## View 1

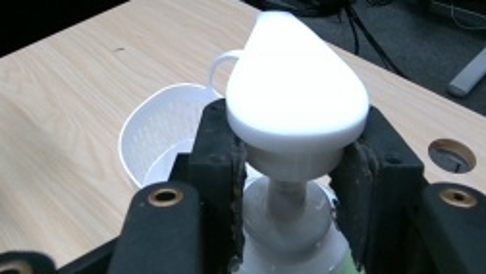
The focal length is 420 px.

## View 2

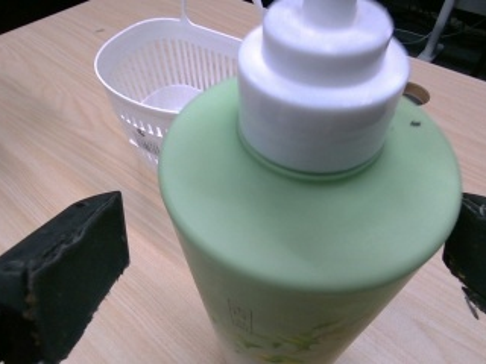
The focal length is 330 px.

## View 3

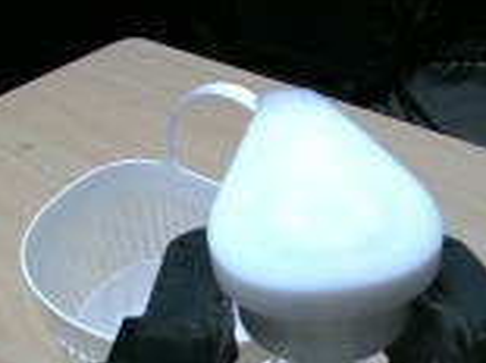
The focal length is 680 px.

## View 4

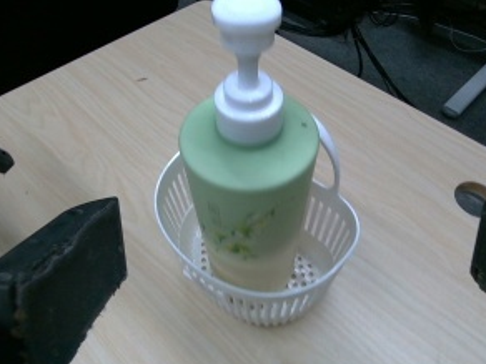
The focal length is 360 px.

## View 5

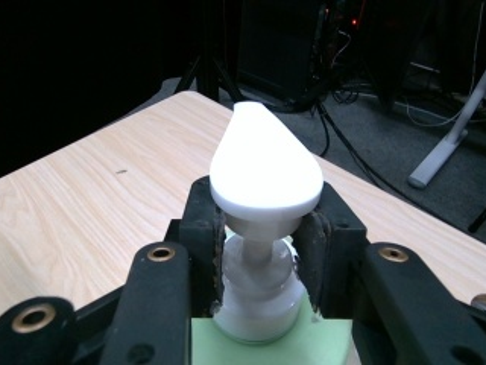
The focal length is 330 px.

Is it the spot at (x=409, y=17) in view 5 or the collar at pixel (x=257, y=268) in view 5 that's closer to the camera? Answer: The collar at pixel (x=257, y=268) in view 5, I think.
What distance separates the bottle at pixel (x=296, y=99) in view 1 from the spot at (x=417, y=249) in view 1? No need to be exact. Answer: roughly 4 cm
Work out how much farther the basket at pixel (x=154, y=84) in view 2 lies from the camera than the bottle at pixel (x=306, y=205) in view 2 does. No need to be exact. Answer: About 27 cm.
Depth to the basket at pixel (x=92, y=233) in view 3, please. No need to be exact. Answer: Looks like 39 cm.
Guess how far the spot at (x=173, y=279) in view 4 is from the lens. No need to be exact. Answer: It's about 34 cm away.
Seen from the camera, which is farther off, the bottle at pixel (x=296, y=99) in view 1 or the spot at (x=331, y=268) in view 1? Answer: It would be the spot at (x=331, y=268) in view 1.
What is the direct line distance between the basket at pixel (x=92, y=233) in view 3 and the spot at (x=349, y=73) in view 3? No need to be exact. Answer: It's about 157 cm.
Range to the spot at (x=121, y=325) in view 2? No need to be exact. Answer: Estimated at 23 cm.
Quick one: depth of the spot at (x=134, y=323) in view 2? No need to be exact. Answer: Approximately 23 cm.
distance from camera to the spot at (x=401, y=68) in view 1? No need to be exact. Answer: Roughly 157 cm.
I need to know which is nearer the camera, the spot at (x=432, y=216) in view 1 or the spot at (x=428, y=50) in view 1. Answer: I'd say the spot at (x=432, y=216) in view 1.
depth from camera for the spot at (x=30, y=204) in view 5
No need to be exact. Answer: It's roughly 41 cm from the lens.
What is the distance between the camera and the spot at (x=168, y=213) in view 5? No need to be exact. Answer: About 40 cm.
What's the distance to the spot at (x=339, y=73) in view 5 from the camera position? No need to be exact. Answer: It's about 184 cm away.
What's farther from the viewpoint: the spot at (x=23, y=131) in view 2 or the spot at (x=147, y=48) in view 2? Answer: The farther one is the spot at (x=23, y=131) in view 2.
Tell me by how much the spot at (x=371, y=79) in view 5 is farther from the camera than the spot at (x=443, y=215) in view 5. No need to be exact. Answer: Approximately 54 cm.
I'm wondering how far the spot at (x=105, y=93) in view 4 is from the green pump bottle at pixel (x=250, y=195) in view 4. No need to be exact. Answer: They're about 40 cm apart.
